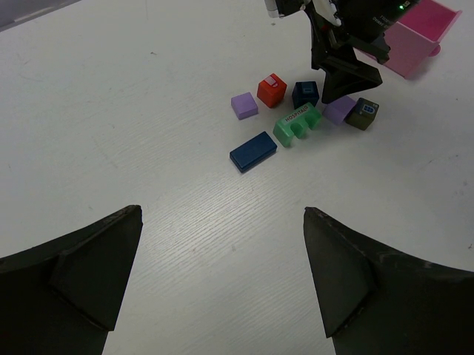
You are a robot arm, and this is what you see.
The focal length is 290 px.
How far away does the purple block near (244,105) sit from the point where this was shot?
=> It's 41.5 centimetres away.
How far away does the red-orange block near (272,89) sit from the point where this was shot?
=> It's 40.6 centimetres away.
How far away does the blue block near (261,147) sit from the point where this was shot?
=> It's 39.2 centimetres away.
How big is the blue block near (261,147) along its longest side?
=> around 6.2 centimetres
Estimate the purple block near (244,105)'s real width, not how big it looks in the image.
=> That'd be about 3.2 centimetres.
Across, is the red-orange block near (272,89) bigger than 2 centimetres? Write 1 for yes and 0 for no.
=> 1
